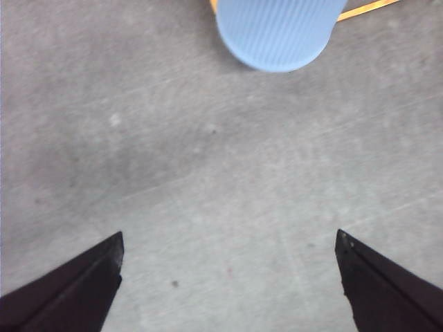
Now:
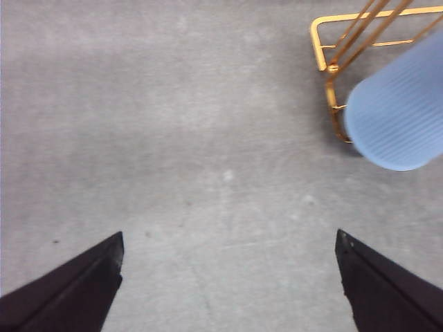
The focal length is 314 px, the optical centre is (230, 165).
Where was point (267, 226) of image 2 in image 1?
[168, 166]
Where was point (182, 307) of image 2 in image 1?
hidden
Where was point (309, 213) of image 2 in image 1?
[213, 142]
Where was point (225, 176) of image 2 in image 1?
[112, 121]
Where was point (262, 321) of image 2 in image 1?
[180, 264]
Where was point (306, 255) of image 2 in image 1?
[216, 187]
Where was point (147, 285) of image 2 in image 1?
[49, 253]
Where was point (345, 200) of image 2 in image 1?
[251, 121]
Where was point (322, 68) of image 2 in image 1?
out of view
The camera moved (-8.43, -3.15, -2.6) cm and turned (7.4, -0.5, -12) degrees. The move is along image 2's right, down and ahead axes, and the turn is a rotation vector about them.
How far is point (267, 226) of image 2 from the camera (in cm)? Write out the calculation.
Same point in image 1: (168, 166)
Lens distortion: small
Without the rotation = (168, 166) rotated by (-7.4, 0.5, 12) degrees = (167, 194)
Parallax in x = 167 - 267 = -100 px
Pixels from centre = 167 - 230 = -63 px
Depth = (focal length * move right - pixels from centre * move ahead) / parallax = (314 * (-8.43) - (-63) * (-2.6)) / (-100) = (-2647.02 - 163.8) / (-100) = -2810.82 / (-100) = 28.1 cm
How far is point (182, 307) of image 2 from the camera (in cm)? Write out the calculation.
Same point in image 1: hidden, so can't triangulate
Estimated depth ~ 26.3 cm
